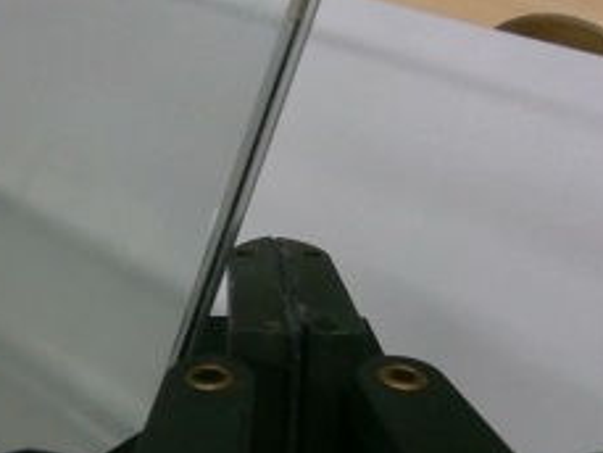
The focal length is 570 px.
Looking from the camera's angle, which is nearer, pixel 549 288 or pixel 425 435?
pixel 425 435

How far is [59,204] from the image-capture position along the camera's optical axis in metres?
0.167

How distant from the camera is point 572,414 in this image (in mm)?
133

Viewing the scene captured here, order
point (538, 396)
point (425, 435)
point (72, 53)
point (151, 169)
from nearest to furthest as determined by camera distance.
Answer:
point (425, 435), point (538, 396), point (151, 169), point (72, 53)

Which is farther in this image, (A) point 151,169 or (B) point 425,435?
(A) point 151,169

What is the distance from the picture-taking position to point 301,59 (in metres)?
0.188

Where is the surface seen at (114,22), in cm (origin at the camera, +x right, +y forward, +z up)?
(-6.8, 20.3, 7.4)

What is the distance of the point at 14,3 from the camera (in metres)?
0.212

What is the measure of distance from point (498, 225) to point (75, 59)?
0.148 m

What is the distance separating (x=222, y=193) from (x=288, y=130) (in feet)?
0.094

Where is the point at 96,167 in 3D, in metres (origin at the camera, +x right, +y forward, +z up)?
(-0.064, 0.172, 0.019)

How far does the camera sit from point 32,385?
14.0cm

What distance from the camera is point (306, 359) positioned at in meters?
0.077

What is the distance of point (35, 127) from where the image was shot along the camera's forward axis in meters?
0.182

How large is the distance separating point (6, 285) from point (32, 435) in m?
0.045

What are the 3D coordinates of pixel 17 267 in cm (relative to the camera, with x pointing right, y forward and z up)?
(-8.3, 15.7, -1.2)

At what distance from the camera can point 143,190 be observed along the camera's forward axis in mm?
167

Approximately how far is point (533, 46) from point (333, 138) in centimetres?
6.7

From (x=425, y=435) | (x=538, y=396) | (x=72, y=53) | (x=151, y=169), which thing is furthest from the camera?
(x=72, y=53)

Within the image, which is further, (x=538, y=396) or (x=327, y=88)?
(x=327, y=88)

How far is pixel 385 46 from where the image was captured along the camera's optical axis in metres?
0.188

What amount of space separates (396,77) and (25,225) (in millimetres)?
121
